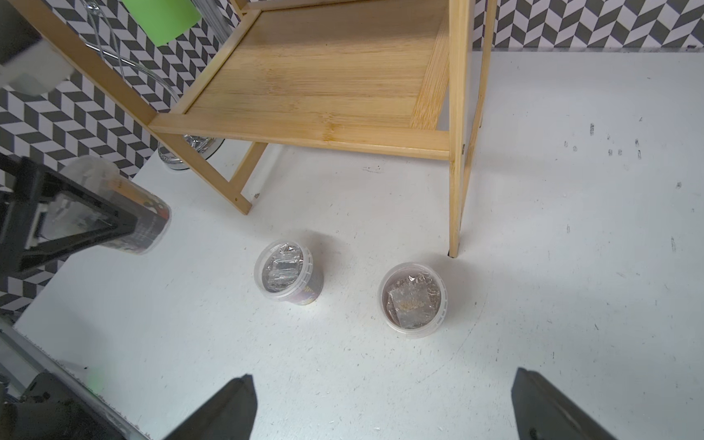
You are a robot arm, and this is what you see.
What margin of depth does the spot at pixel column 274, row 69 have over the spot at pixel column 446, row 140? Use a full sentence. The spot at pixel column 274, row 69 is farther from the camera than the spot at pixel column 446, row 140 by 115mm.
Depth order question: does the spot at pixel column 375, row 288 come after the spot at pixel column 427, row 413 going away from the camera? yep
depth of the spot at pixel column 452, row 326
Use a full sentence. Along the camera's viewing axis, the spot at pixel column 452, row 326 is 300mm out.
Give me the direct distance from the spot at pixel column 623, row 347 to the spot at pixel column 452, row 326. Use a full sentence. Between the spot at pixel column 623, row 347 and the spot at pixel column 452, row 326, the distance is 160mm.
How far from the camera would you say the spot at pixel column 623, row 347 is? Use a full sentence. The distance from the camera to the spot at pixel column 623, row 347 comes out to 250mm.
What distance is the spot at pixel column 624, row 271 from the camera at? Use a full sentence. From the look of it, the spot at pixel column 624, row 271 is 280mm from the camera.
